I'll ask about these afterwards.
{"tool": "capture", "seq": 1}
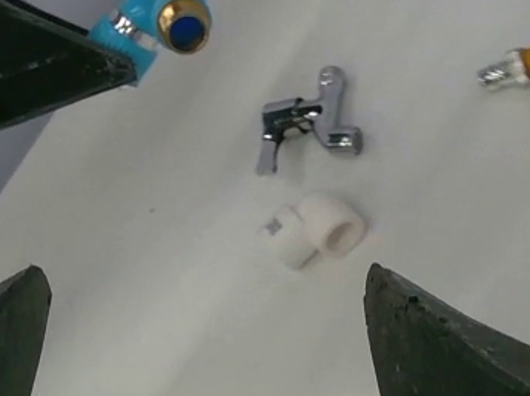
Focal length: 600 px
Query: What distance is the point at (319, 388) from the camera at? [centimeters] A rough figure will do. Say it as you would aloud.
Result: thirty-seven centimetres
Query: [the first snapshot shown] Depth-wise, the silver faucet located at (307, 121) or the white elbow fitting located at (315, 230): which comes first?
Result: the white elbow fitting
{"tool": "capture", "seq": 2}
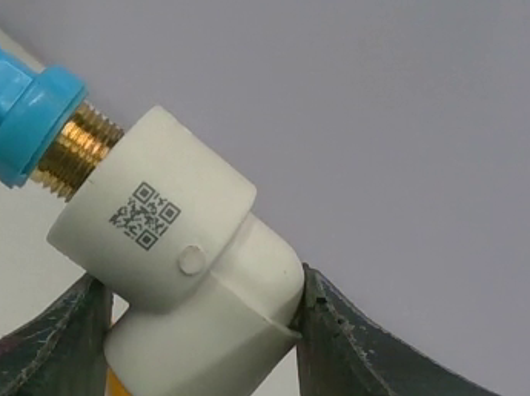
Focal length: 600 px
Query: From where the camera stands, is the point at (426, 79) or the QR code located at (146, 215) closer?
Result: the QR code located at (146, 215)
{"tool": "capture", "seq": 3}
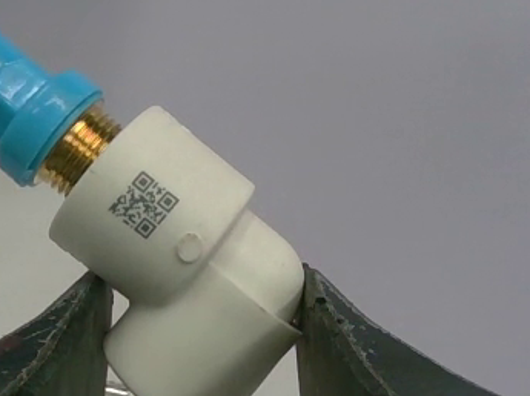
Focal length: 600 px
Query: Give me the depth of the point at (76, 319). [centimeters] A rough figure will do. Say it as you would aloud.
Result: eleven centimetres
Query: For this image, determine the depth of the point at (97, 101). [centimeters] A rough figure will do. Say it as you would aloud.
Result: thirteen centimetres
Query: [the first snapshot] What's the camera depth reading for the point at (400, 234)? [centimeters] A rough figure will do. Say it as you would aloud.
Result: thirty-nine centimetres
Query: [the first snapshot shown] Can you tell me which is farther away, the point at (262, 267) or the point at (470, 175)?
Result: the point at (262, 267)
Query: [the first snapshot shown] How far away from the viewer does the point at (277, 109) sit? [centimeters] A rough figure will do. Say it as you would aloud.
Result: forty-seven centimetres
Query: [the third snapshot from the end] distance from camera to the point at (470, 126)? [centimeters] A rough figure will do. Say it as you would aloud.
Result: thirty-nine centimetres
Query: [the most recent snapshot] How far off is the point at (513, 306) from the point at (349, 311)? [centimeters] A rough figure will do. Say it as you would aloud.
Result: fifty-nine centimetres
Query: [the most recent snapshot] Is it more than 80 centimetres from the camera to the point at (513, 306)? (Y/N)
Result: N
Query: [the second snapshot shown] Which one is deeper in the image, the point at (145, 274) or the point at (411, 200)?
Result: the point at (411, 200)
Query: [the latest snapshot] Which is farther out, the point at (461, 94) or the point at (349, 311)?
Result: the point at (461, 94)
